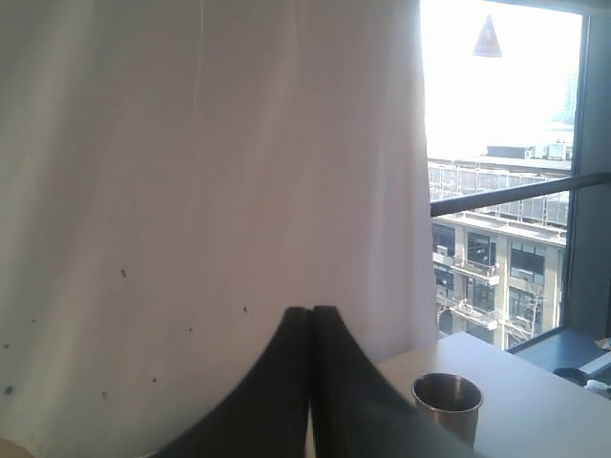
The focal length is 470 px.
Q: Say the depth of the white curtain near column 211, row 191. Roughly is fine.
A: approximately 74 cm
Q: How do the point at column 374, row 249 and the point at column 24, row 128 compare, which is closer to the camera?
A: the point at column 24, row 128
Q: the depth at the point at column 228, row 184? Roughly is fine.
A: approximately 75 cm
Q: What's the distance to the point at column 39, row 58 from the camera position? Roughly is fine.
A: approximately 59 cm
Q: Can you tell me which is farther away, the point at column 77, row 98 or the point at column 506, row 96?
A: the point at column 506, row 96
